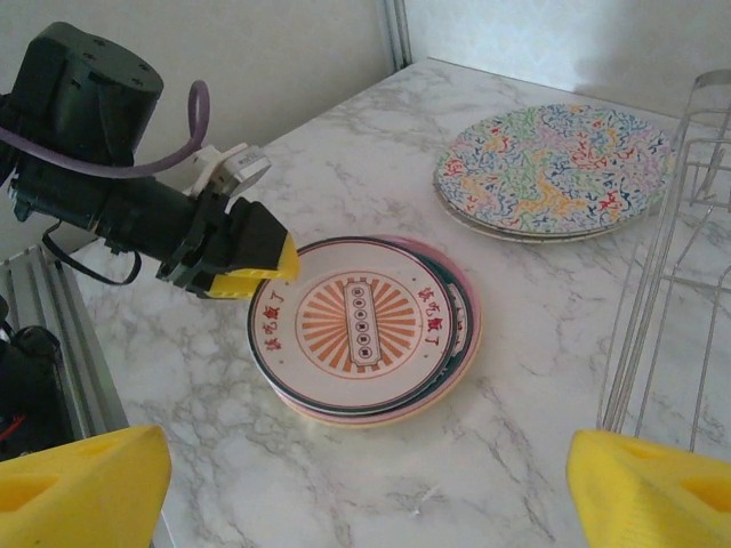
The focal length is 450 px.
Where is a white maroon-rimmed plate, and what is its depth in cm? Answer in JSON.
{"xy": [351, 337], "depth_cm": 39.6}
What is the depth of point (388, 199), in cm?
56.8
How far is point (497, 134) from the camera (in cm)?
58.6
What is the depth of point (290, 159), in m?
0.696
